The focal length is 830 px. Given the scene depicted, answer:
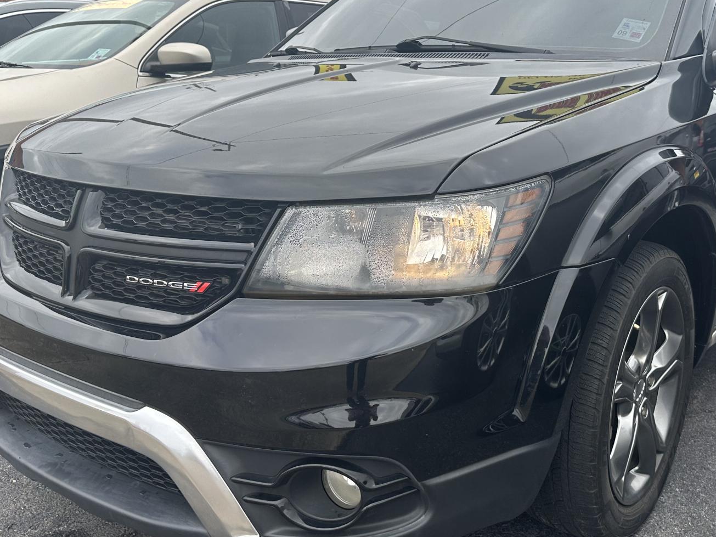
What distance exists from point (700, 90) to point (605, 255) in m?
0.87

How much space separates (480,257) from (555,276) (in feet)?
0.61

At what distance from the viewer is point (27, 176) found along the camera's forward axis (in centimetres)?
220

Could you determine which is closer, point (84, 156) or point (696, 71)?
point (84, 156)

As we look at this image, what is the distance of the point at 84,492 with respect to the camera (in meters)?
1.90

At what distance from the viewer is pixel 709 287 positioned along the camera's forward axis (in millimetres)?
2460

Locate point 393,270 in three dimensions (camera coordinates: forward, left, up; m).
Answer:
(1.62, -0.07, 0.00)

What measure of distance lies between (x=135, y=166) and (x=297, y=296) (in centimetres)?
49

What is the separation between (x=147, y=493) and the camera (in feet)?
6.08

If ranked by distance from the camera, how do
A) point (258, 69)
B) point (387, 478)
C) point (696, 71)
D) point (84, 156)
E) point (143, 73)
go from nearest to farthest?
1. point (387, 478)
2. point (84, 156)
3. point (696, 71)
4. point (258, 69)
5. point (143, 73)

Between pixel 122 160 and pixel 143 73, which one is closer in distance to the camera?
pixel 122 160

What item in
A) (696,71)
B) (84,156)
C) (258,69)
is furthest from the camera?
(258,69)

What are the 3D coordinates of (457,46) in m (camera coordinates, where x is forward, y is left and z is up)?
(2.69, -0.33, 0.73)

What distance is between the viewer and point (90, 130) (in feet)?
6.98

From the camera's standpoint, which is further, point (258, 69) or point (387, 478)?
point (258, 69)

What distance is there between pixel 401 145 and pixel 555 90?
54 cm

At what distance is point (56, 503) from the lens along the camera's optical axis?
2.55 m

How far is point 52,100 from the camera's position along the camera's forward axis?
425 cm

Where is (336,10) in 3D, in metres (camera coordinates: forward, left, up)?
(3.43, 0.09, 1.08)

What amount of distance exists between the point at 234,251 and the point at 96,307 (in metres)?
0.36

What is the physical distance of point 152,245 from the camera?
176cm

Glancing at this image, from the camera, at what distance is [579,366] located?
182 cm

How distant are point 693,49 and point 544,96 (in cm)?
74
